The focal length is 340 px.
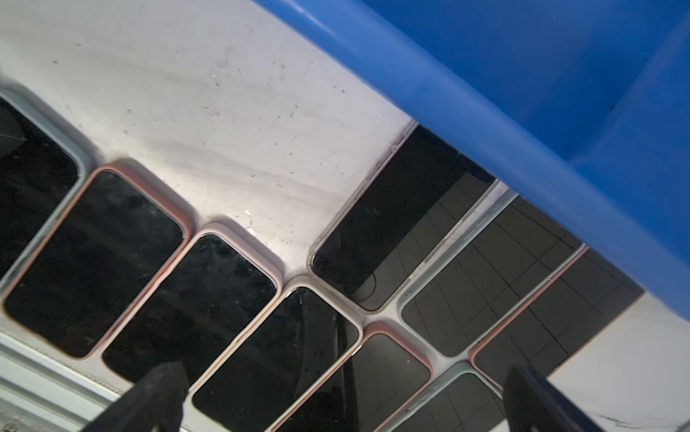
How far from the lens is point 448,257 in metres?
0.263

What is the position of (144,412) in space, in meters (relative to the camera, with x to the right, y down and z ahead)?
(-0.044, 0.040, 0.077)

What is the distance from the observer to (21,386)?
28.3 centimetres

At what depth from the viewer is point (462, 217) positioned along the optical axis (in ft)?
0.829

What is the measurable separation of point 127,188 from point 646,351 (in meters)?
0.458

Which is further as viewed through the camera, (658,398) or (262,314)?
(658,398)

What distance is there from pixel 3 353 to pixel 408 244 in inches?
12.90

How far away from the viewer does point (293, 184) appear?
0.788 ft

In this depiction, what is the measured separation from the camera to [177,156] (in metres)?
0.228

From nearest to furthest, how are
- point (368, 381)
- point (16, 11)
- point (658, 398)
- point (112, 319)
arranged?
point (16, 11), point (112, 319), point (368, 381), point (658, 398)

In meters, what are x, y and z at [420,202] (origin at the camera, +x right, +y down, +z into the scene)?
(0.056, -0.010, 0.246)

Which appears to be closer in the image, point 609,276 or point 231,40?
point 231,40

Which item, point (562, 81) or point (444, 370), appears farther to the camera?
point (444, 370)

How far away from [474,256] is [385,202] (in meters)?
0.084

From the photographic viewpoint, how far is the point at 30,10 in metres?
0.194

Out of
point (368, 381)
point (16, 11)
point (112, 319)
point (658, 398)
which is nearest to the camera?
point (16, 11)

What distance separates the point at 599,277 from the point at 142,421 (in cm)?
32.4

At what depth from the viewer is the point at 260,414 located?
0.299 metres

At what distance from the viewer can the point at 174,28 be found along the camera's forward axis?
20.2cm

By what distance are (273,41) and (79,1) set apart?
0.116 m

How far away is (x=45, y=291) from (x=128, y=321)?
0.060m

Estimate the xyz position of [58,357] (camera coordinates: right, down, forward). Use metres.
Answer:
(-0.228, 0.104, 0.275)

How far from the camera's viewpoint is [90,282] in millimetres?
248
